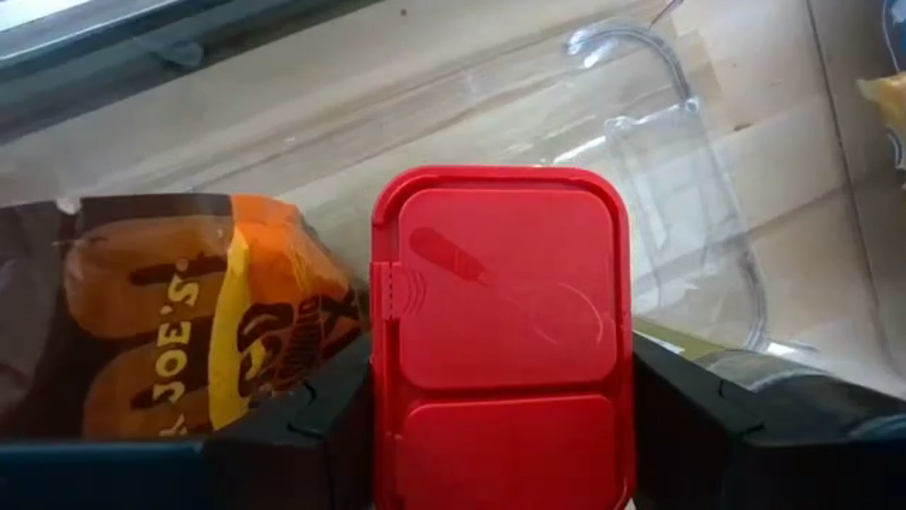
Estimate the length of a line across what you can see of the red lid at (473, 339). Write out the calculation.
True size ≈ 4.5 cm
Opposite edges: (373, 341), (630, 336)
Apparent size = √((630 - 373)² + (341 - 336)²) = 257 px
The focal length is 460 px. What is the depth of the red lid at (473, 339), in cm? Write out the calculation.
Distance = focal length × true size / apparent size = 460 × 4.5 / 257 = 8.1 cm
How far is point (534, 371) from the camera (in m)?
0.078
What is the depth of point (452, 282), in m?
0.078
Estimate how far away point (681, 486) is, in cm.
7.1
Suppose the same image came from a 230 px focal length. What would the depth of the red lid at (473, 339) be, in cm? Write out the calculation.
Distance = focal length × true size / apparent size = 230 × 4.5 / 257 = 4.0 cm
